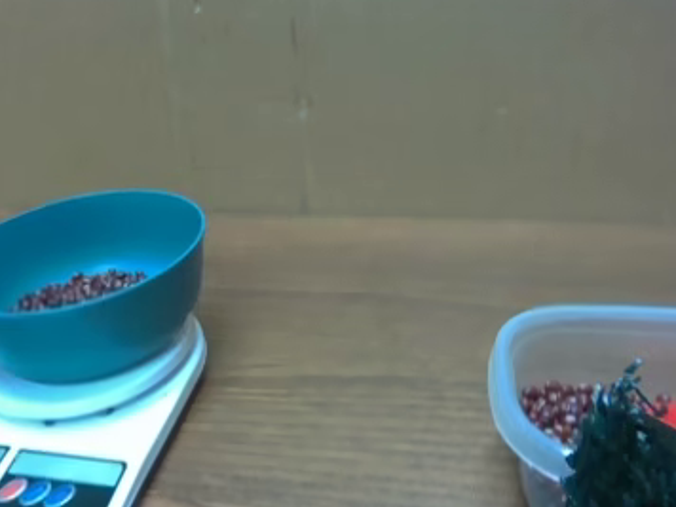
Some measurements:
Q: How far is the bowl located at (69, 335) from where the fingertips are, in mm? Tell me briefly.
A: The bowl located at (69, 335) sits 264 millimeters from the gripper's fingertips.
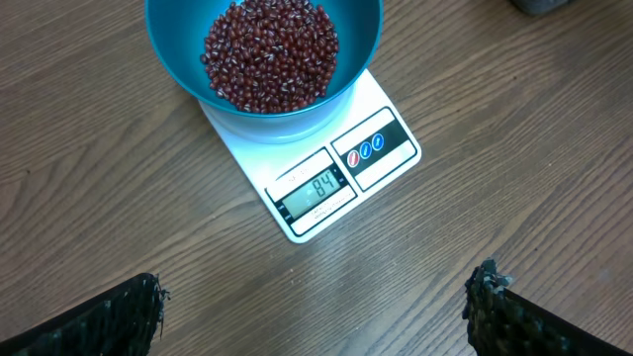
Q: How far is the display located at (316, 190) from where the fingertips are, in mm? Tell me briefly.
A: The display located at (316, 190) sits 200 millimeters from the gripper's fingertips.
